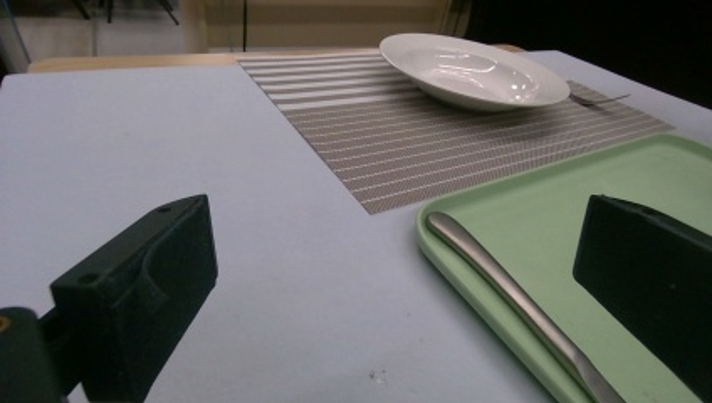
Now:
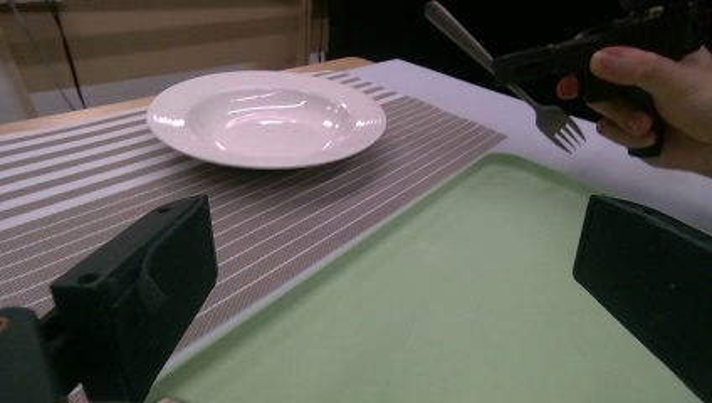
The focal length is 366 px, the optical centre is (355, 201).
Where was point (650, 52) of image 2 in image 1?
out of view
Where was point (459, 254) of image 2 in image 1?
[635, 195]
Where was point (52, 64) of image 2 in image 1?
[231, 25]
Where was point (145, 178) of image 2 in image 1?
[375, 98]
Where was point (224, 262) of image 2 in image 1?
[448, 158]
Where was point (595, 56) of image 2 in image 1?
out of view
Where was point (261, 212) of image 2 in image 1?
[466, 135]
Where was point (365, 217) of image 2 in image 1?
[549, 156]
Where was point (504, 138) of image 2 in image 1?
[672, 128]
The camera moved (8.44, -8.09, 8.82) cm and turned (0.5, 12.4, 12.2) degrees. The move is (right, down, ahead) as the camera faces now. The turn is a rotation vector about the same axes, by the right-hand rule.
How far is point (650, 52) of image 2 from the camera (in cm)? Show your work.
Match in image 1: out of view, so can't triangulate
Depth ≈ 25.2 cm
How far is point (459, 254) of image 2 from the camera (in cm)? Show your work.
Match in image 1: (635, 195)
Lens distortion: small
Corrected for the turn = (635, 195) rotated by (-0.5, -12.4, -12.2) degrees = (520, 155)
Shift in y = 155 − 254 = -99 px
Pixels from centre = 155 − 201 = -46 px
Depth = (focal length × move down − pixels from centre × move ahead) ÷ shift = (366 × (-8.09) − (-46) × 8.82) ÷ (-99) = (-2960.94 − (-405.72)) ÷ (-99) = -2555.22 ÷ (-99) = 25.8 cm
